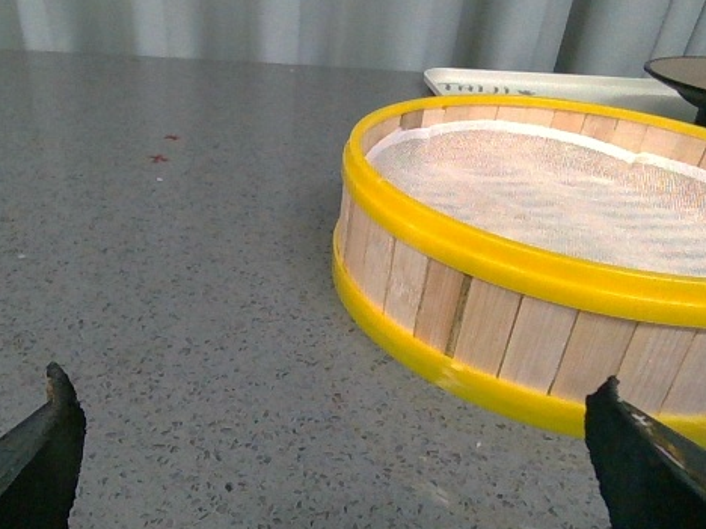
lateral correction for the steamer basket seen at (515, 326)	right
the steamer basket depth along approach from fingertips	9.4 cm
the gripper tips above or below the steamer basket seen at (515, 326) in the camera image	below
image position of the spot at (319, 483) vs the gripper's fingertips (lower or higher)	lower
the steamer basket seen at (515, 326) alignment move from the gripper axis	right 7.4 cm, down 4.6 cm
